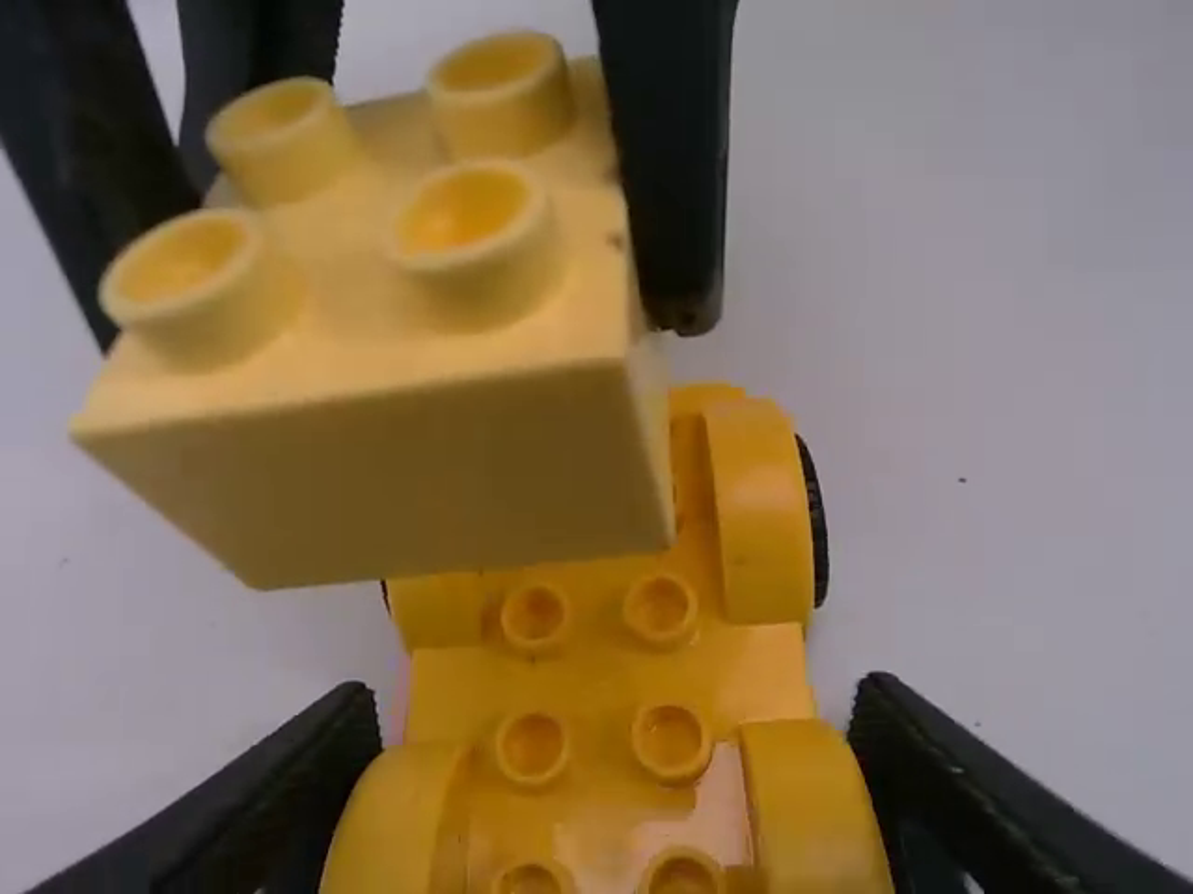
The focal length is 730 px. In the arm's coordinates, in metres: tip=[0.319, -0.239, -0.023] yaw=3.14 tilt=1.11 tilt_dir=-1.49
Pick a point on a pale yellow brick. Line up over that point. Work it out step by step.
Pale yellow brick: pixel (383, 447)
Where the gripper would land: (616, 717)
Error right in the image ≈ -0.002 m
Error up in the image ≈ -0.005 m, ignoring height (the point only appears above the landing spot because of the viewpoint)
Image right, in the arm's axes = (cos(yaw), sin(yaw)) = (cos(3.14), sin(3.14)) = (-1.000, 0.002)
Image up, in the arm's axes = (-sin(yaw), cos(yaw)) = (-0.002, -1.000)
Move = error right × image right + error up × image up = -0.002 × (-1.000, 0.002) + (-0.005) × (-0.002, -1.000) = (0.002, 0.005) m
Goal = tip + move = (0.319, -0.239) + (0.002, 0.005) = (0.321, -0.234) m
Length of the move = √(0.002² + 0.005²) = 0.005 m
Lined up already (within 0.02 m)? 0.005 < 0.02, so yes
